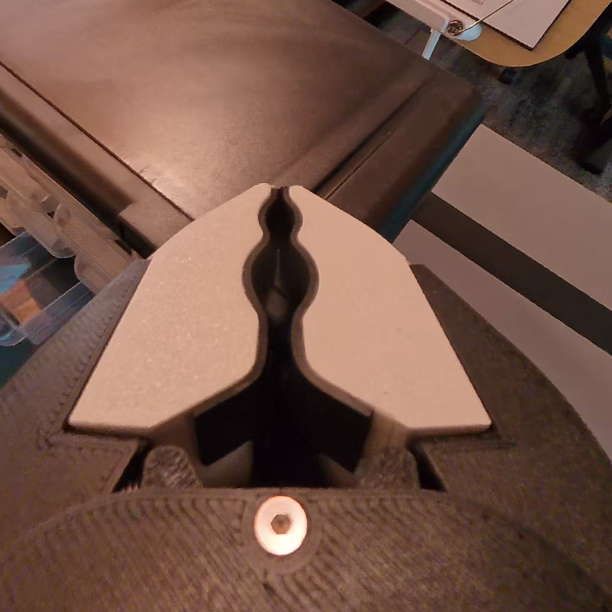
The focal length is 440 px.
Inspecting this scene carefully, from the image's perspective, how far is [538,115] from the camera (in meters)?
1.719

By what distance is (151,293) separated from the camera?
0.285 ft

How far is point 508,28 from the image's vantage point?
305 millimetres

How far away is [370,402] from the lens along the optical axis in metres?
0.072

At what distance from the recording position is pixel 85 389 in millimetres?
71

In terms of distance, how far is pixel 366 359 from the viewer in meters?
0.078

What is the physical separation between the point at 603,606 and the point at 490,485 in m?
0.015

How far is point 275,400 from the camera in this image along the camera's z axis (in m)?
0.288

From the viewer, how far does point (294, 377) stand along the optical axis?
0.080m

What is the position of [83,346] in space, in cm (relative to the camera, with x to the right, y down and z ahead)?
(-3.9, 0.6, 7.7)

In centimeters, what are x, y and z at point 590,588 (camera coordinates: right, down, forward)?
(2.9, 2.8, 5.4)

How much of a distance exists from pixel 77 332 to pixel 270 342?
67 mm

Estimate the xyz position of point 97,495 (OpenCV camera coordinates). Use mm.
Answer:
(-27, 23, 60)

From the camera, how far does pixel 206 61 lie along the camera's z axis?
16.0 centimetres
